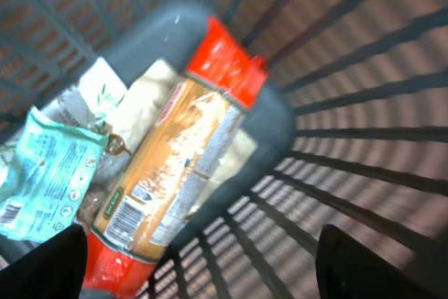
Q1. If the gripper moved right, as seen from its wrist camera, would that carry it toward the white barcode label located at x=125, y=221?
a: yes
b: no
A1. b

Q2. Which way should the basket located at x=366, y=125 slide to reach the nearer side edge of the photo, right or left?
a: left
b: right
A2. b

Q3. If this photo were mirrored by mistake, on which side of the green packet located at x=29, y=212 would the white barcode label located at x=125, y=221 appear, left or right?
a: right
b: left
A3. b

